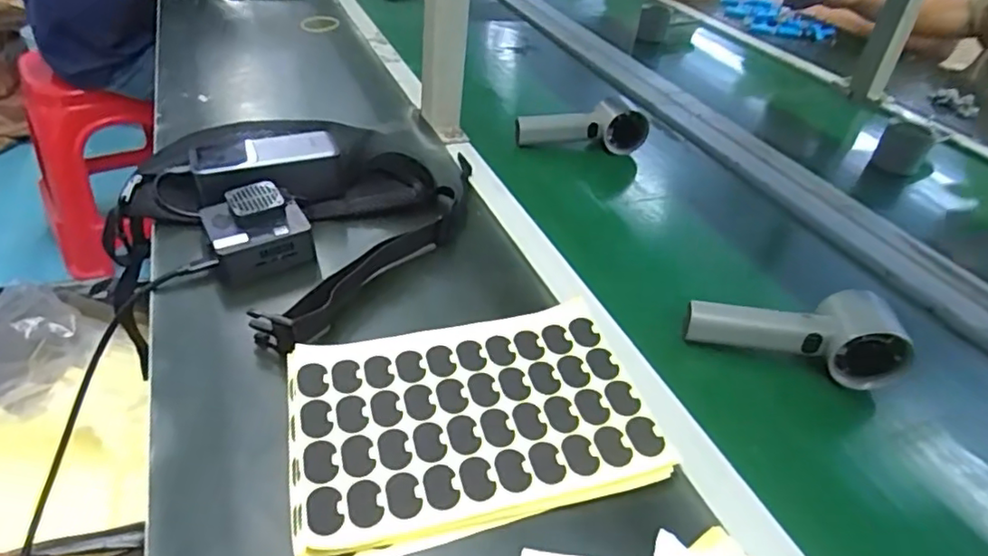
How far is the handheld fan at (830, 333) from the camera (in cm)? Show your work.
Opposite edges: (692, 300), (910, 365)
Physical span ≈ 17.5 cm
Span in the image = √((910 − 692)² + (365 − 300)²) = 227 px
Focal length ≈ 600 px
Distance = focal length × physical span ÷ span in the image = 600 × 17.5 ÷ 227 = 46.3 cm
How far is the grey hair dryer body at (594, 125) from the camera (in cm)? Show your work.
Opposite edges: (515, 126), (649, 126)
Physical span ≈ 16.2 cm
Span in the image = 649 − 515 = 134 px
Distance = focal length × physical span ÷ span in the image = 600 × 16.2 ÷ 134 = 72.5 cm
